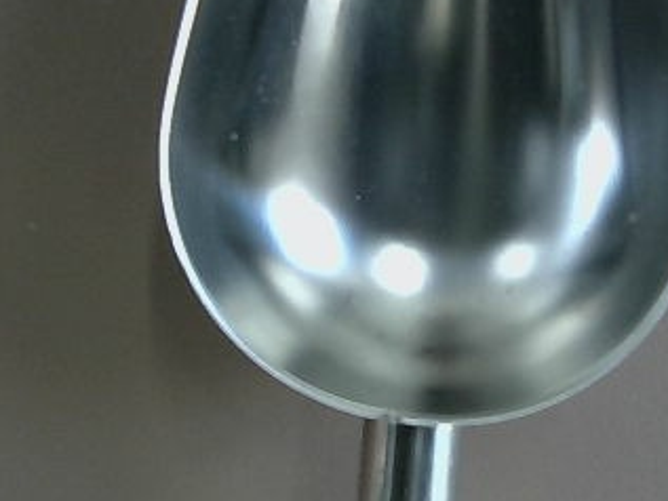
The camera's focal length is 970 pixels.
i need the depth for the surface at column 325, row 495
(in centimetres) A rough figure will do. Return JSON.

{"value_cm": 23}

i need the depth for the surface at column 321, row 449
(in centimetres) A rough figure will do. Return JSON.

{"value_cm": 23}

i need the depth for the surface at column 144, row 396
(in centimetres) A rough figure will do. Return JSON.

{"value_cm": 23}

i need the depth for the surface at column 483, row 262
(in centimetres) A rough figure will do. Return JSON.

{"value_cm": 19}

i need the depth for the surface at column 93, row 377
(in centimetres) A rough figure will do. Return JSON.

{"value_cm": 23}

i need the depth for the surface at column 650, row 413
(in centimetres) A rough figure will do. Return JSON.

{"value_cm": 23}

